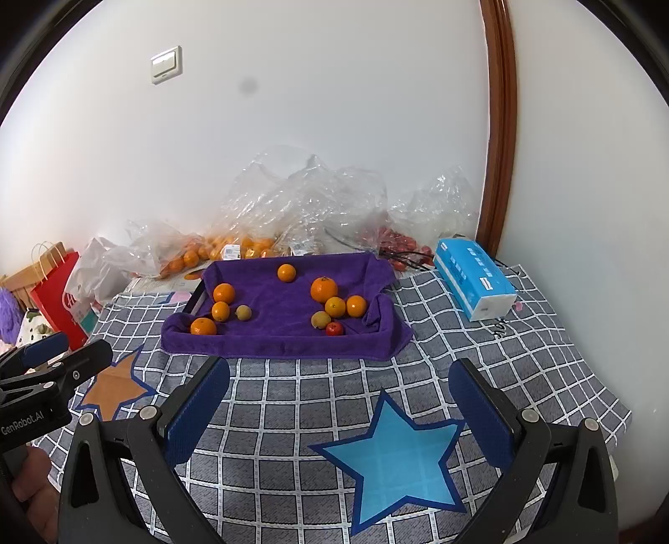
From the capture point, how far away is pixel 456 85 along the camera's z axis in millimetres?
420

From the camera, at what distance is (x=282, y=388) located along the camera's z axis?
0.30 m

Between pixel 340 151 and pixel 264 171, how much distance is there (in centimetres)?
18.0

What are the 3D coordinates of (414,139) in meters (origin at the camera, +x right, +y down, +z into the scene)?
(0.172, -0.333, 0.505)

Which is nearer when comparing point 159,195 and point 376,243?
point 376,243

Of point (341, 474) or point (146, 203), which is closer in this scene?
point (341, 474)

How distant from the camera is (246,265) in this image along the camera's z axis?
483mm

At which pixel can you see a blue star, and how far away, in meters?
(397, 456), 0.217 meters

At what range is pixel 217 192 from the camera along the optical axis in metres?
0.55

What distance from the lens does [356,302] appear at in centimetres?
38.0

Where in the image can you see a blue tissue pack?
(475, 278)

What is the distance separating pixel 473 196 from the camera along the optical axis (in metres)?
0.59

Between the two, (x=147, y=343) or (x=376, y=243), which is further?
(x=376, y=243)

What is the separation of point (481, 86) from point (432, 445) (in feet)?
2.36

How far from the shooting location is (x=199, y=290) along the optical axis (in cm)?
42.6

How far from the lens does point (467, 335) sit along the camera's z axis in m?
0.34

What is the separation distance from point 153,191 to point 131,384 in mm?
496

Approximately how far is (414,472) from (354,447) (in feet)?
0.23

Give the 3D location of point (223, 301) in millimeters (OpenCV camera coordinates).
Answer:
(-200, 28, 412)
